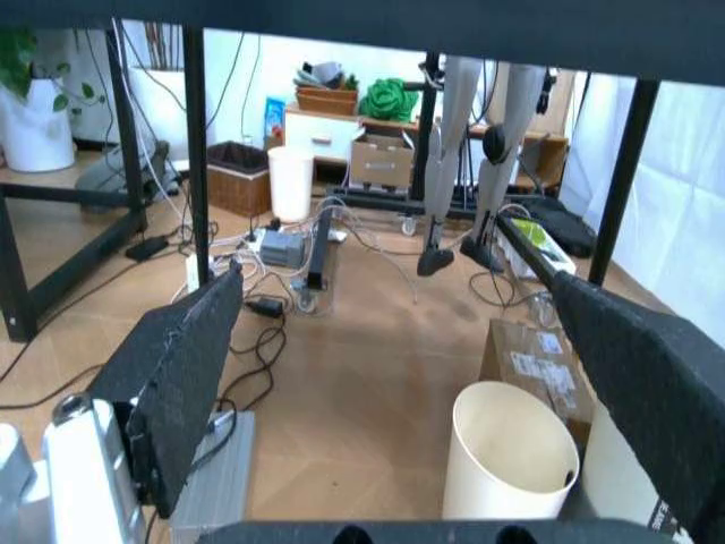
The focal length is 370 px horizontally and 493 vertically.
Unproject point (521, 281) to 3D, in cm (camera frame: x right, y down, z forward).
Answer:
(77.5, 2.1, 175.7)

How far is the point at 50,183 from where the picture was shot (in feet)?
7.139

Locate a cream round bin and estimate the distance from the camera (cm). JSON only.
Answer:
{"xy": [510, 465], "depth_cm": 79.1}

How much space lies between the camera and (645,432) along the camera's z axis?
87mm

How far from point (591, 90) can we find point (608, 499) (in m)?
2.107

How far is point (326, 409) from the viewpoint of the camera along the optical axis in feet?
3.455

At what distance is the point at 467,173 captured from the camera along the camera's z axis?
7.503ft

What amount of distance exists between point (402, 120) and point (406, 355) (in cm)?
139.6

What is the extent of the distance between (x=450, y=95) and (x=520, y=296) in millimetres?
861

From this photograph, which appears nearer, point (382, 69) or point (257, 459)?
point (257, 459)

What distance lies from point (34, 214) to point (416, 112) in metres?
2.135

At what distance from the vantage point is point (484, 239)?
1431mm

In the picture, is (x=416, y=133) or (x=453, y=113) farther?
(x=416, y=133)

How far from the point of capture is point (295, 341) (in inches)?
49.95

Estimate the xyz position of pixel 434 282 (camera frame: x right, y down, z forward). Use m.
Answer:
(0.336, 0.024, 1.661)

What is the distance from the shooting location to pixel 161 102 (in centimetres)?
216.5

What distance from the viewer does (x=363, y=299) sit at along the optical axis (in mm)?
1513

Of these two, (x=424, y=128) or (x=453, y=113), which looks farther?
(x=424, y=128)
